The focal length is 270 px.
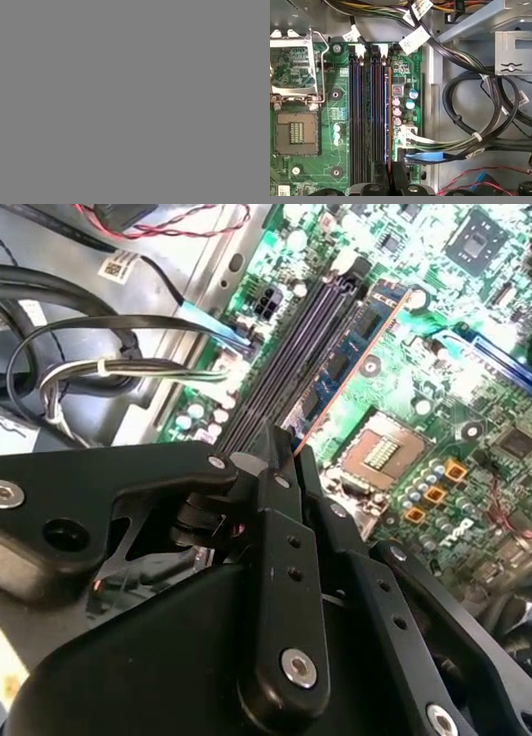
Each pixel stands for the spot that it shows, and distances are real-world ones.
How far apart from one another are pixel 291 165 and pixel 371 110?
94 millimetres

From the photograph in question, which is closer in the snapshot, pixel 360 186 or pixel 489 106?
pixel 360 186

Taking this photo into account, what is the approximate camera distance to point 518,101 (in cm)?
22.3

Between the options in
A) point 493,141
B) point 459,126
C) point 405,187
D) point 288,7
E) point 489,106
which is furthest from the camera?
point 489,106

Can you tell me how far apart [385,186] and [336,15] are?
7.20 inches

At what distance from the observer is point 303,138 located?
24.4 centimetres

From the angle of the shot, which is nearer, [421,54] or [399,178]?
[399,178]

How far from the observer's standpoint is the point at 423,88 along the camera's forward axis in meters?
0.26

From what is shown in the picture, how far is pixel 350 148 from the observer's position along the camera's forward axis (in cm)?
24.6

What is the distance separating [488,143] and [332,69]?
15.3 cm

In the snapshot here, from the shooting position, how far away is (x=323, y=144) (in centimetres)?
24.9

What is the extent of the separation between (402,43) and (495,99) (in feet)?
0.29

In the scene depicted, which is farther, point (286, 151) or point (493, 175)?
point (493, 175)

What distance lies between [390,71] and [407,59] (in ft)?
0.07

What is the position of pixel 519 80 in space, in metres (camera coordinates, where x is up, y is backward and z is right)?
(0.017, -0.262, 0.110)

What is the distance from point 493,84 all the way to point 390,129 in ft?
0.31

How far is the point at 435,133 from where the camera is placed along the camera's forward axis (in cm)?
27.1

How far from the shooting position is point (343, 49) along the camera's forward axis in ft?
0.80

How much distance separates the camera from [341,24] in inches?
9.88

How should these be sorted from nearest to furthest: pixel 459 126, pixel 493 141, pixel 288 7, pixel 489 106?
pixel 288 7, pixel 493 141, pixel 459 126, pixel 489 106

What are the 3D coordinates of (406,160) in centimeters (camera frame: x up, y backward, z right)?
(-5.6, -24.3, 0.4)

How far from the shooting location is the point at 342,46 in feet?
0.80

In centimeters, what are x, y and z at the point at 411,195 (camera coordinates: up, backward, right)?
(-4.0, -11.2, 0.4)
